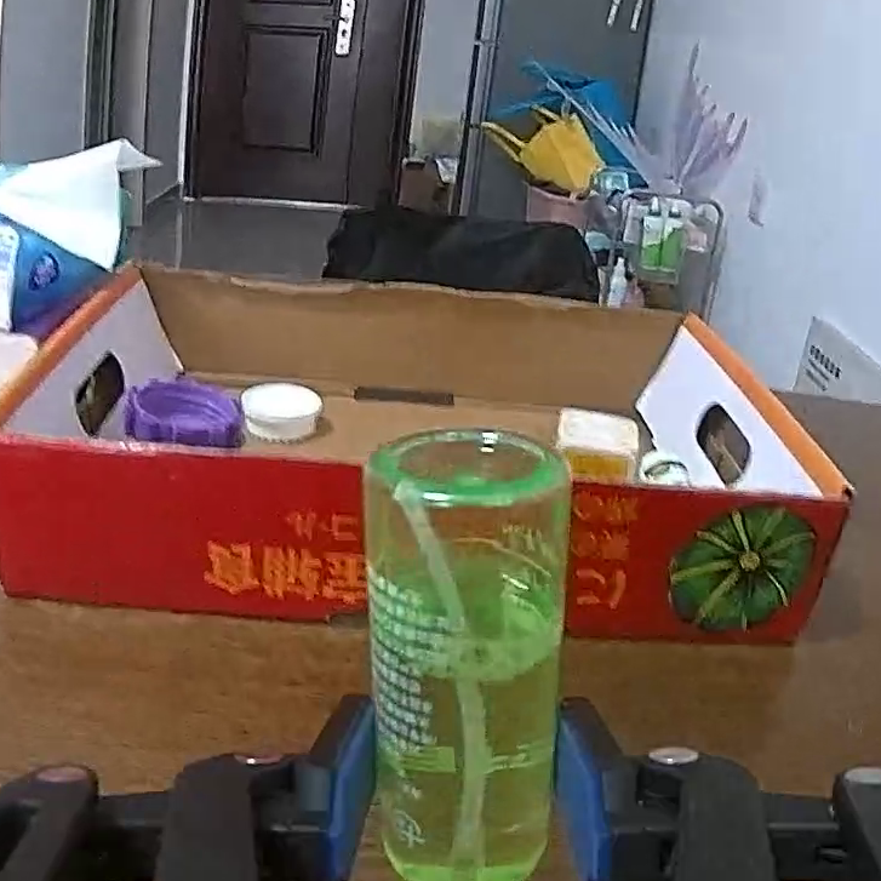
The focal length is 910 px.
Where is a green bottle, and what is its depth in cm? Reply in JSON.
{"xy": [463, 509], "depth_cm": 12.9}
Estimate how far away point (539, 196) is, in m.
2.711
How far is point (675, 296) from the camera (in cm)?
208.0
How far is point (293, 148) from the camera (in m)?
4.503
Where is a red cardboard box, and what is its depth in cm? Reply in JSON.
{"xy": [93, 520], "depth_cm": 31.1}
